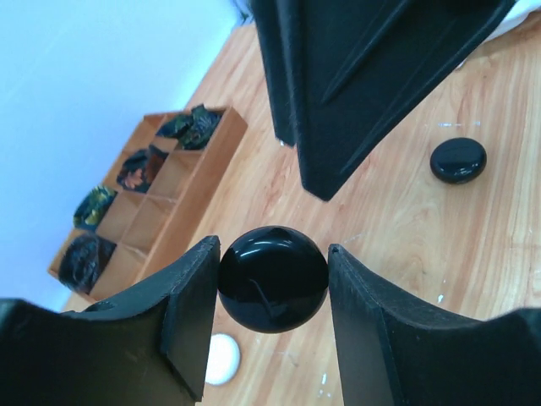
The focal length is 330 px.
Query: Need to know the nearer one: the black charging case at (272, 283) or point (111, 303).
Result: point (111, 303)
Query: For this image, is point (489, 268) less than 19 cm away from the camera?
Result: No
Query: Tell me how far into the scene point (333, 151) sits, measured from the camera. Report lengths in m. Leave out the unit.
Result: 0.112
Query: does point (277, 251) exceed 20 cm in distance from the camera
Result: No
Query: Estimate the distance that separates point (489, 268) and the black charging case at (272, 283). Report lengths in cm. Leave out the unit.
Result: 22.7
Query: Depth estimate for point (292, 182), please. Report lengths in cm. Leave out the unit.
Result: 43.6
